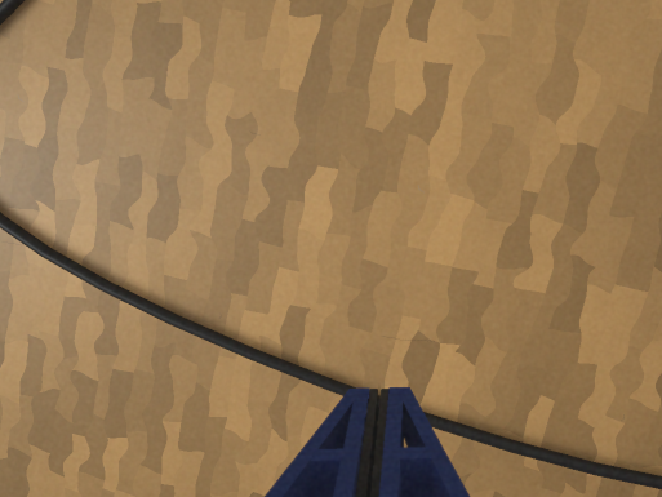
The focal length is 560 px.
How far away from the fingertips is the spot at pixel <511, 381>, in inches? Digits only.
4.1
